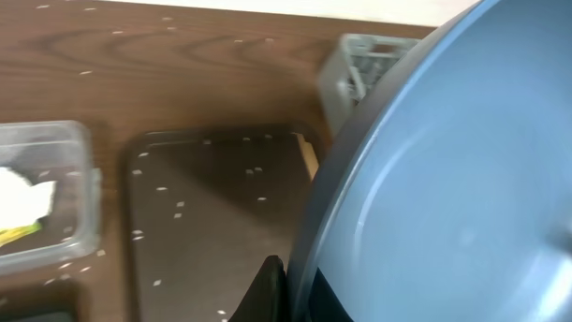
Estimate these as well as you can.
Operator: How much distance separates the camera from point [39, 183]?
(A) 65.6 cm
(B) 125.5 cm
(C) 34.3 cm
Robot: C
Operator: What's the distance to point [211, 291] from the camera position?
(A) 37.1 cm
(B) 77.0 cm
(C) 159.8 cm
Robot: A
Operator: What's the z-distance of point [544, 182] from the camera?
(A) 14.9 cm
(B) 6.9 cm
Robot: A
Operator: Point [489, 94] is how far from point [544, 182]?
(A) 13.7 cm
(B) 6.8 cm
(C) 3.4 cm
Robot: B
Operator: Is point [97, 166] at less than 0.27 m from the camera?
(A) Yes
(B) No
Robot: B
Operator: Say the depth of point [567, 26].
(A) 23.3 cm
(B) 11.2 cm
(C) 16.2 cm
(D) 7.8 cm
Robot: B
